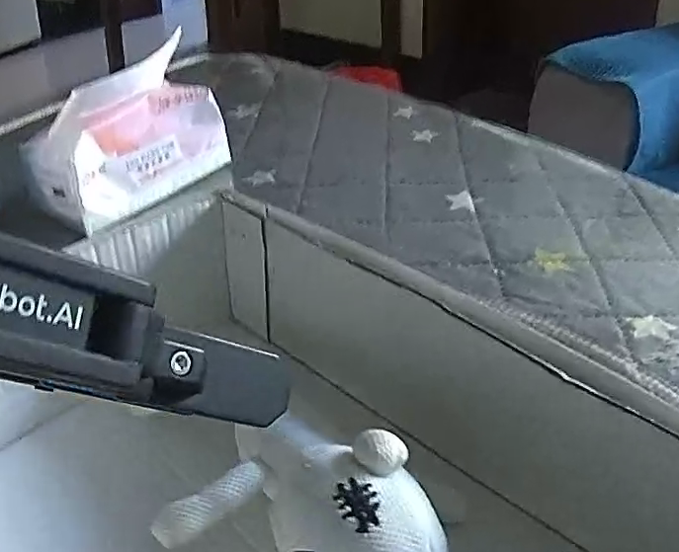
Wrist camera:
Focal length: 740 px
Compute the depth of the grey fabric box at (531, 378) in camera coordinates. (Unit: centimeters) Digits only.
22.6

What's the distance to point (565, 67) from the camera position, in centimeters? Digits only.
115.7

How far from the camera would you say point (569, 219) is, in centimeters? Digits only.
43.2

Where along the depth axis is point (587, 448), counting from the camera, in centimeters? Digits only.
21.7

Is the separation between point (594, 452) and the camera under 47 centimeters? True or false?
true

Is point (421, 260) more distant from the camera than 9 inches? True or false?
true

